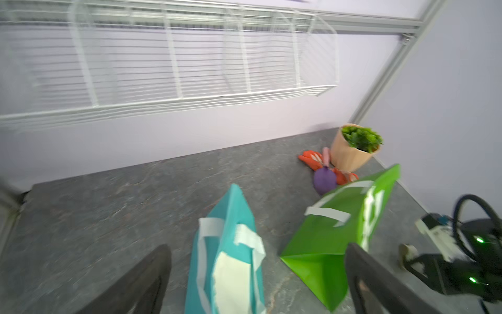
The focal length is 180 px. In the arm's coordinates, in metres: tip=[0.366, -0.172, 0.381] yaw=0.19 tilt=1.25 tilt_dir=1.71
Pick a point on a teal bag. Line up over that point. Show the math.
Teal bag: pixel (225, 279)
Where the gripper would land: (230, 305)
Error right in the picture: about -0.010 m
Error up in the picture: about 0.024 m
Picture right, in the arm's axes = (cos(yaw), sin(yaw)) = (cos(0.19), sin(0.19)) = (0.982, 0.189)
Picture up, in the arm's axes = (-sin(yaw), cos(yaw)) = (-0.189, 0.982)
Move = error right * picture right + error up * picture up = -0.010 * (0.982, 0.189) + 0.024 * (-0.189, 0.982) = (-0.014, 0.022) m
Target = tip + move = (0.366, -0.172) + (-0.014, 0.022) = (0.352, -0.150) m
Distance to move = sqrt((-0.014)^2 + 0.022^2) = 0.026 m
Lined up already (within 0.02 m)? 0.026 >= 0.02, so no
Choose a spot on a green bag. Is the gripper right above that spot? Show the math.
Green bag: pixel (342, 218)
Where the gripper would land: (230, 305)
Error right in the picture: about 0.189 m
Error up in the picture: about 0.114 m
Picture right, in the arm's axes = (cos(yaw), sin(yaw)) = (cos(0.19), sin(0.19)) = (0.982, 0.189)
Picture up, in the arm's axes = (-sin(yaw), cos(yaw)) = (-0.189, 0.982)
Move = error right * picture right + error up * picture up = 0.189 * (0.982, 0.189) + 0.114 * (-0.189, 0.982) = (0.164, 0.148) m
Target = tip + move = (0.366, -0.172) + (0.164, 0.148) = (0.530, -0.024) m
Distance to move = sqrt(0.164^2 + 0.148^2) = 0.221 m
Lined up (within 0.02 m)? 0.221 >= 0.02, so no
